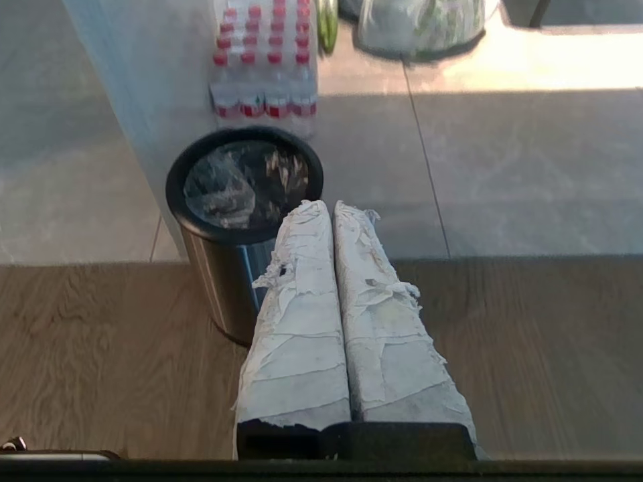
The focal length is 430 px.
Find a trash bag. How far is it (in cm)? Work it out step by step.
Pixel: (410, 29)
Edge pixels: (359, 29), (483, 29)
Size in pixels = 483 − 359 = 124 px
Real size ≈ 35.5 cm
Depth = focal length × real size / size in pixels = 430 × 35.5 / 124 = 123.1 cm
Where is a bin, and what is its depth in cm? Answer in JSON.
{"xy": [228, 250], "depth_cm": 52.8}
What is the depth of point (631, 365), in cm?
74.9
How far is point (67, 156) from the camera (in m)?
1.101
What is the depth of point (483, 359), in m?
0.759
